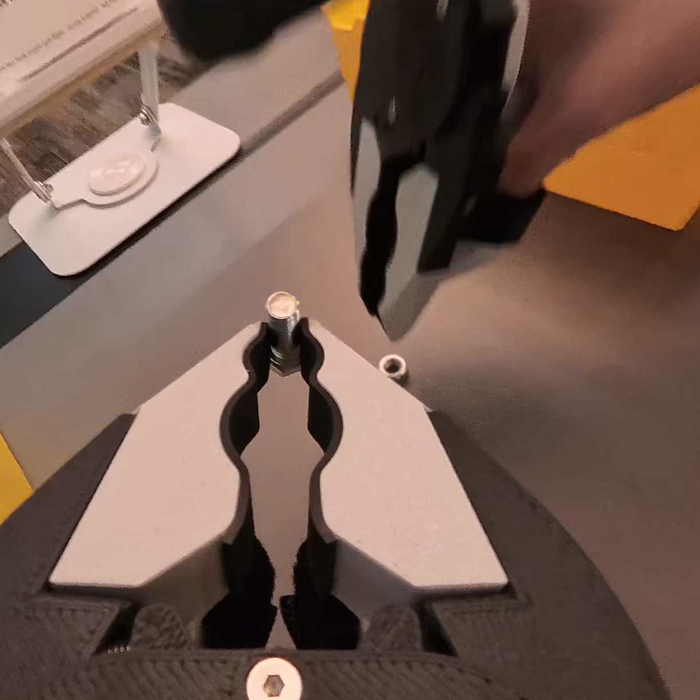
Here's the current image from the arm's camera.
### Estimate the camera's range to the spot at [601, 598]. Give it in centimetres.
Maybe 6.6 cm.

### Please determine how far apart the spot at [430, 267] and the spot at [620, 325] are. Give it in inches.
It's about 6.3 in.

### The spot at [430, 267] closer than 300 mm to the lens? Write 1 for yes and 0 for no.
1

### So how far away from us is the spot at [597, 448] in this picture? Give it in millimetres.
260 mm from the camera.

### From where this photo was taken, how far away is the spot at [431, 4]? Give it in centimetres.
Around 15.6 cm.

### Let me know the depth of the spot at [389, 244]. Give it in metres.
Its depth is about 0.244 m.

